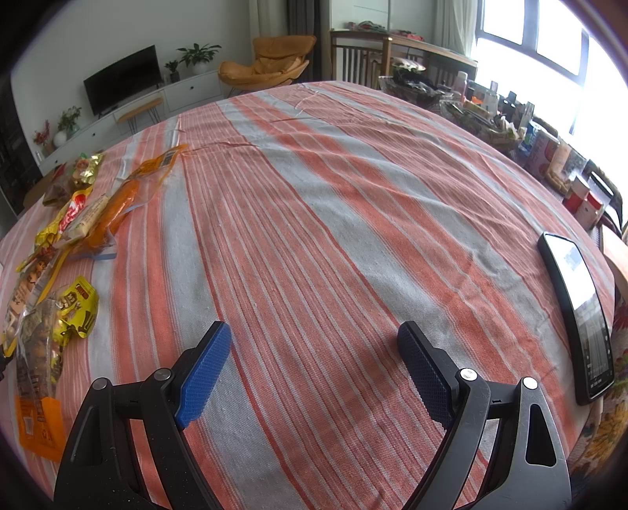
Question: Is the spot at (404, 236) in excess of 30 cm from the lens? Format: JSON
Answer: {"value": false}

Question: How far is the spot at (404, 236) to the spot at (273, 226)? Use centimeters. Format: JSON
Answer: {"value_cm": 9.6}

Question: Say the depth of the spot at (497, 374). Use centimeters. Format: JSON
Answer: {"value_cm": 10.1}

